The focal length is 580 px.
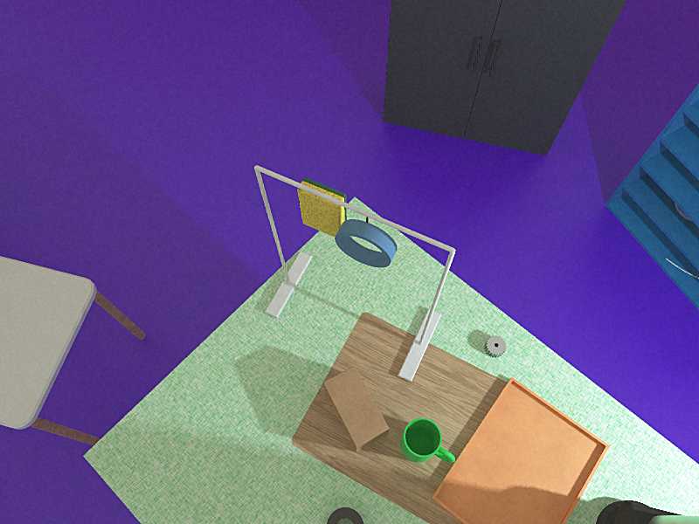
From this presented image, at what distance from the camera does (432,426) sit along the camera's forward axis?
106.4 cm

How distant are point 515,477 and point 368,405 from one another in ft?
1.027

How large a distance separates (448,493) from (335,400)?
27.5 cm

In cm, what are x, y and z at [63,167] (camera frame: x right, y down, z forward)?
(-118.5, -39.3, 238.3)

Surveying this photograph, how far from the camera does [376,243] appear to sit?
820 millimetres

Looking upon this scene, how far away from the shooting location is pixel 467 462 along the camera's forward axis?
1097 millimetres

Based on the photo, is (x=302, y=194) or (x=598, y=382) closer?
(x=302, y=194)

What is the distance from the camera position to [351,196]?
2310 millimetres

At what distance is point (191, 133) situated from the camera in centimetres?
244.8

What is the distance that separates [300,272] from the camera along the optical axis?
49.45 inches

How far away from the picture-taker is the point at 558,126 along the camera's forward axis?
220.3 centimetres

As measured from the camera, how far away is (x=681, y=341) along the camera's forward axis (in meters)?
2.046

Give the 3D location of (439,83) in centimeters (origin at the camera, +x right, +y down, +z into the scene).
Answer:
(33.7, -67.3, 216.7)

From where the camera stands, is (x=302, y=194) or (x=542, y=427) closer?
(x=302, y=194)

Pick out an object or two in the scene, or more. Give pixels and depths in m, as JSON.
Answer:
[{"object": "sponge", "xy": [321, 208], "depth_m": 0.855}, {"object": "box", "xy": [356, 409], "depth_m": 1.062}, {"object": "tray", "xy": [521, 464], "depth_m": 1.095}, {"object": "mug", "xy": [423, 441], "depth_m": 1.113}]

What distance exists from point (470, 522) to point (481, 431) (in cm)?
16.5

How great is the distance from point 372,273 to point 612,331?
3.990ft

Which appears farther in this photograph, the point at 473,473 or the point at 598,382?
the point at 598,382
